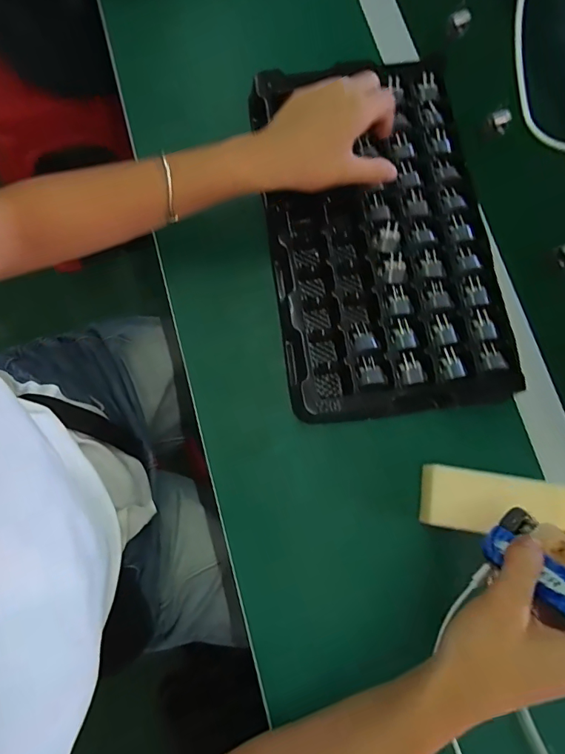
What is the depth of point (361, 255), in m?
0.417
